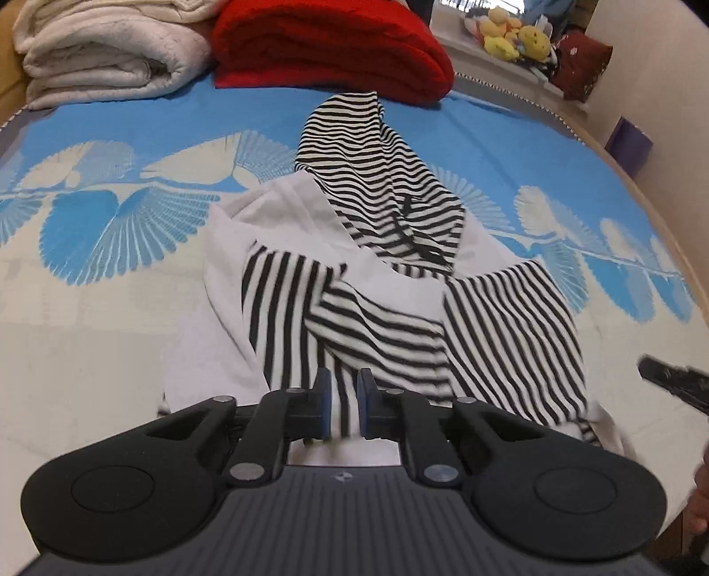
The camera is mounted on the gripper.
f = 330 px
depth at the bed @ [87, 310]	26.3 centimetres
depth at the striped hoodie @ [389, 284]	34.2 centimetres
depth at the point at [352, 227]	38.3 centimetres
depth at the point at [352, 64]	60.7 centimetres
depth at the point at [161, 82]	51.6 centimetres
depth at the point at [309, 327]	29.9 centimetres
